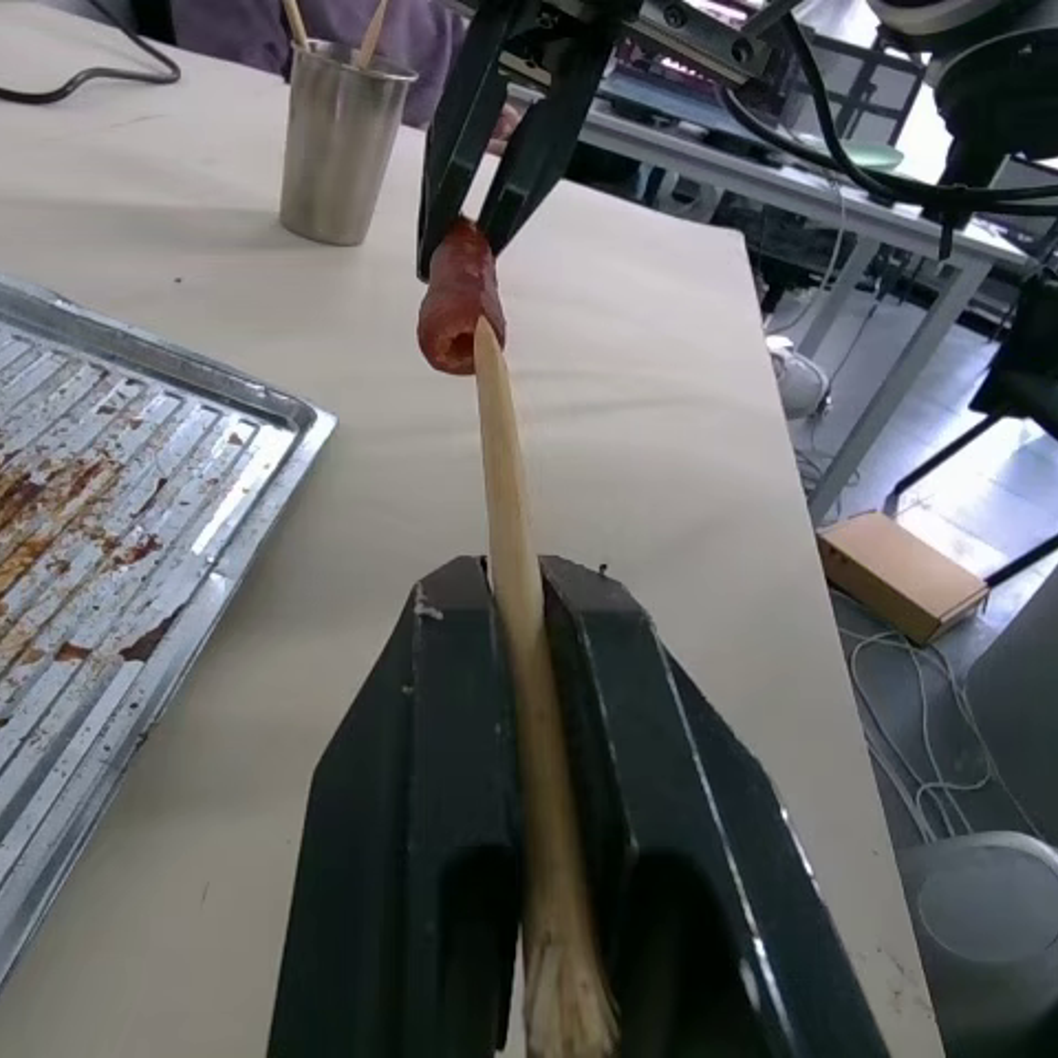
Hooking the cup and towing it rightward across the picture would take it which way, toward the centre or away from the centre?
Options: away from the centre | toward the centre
toward the centre
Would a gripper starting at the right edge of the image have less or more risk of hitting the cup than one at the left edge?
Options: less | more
less
